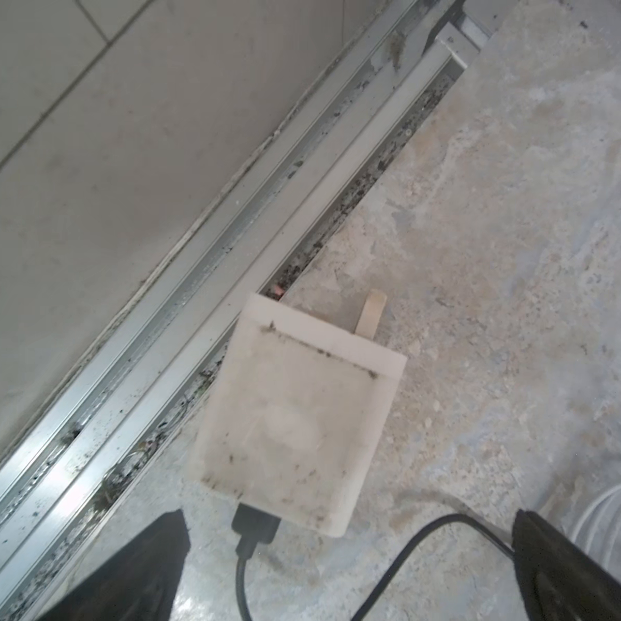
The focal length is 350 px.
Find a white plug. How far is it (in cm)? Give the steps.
Location: (299, 414)
Endpoints: (221, 367), (383, 427)
Apparent size = sqrt((383 - 221)^2 + (427 - 367)^2) = 173 px
Physical size ≈ 5.2 cm
Distance = focal length * physical size / apparent size = 350 * 5.2 / 173 = 10.5 cm
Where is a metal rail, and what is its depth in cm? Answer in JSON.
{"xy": [137, 350], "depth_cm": 17.2}
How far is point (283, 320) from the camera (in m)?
0.11
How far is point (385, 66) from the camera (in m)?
0.18
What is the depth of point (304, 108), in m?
0.18
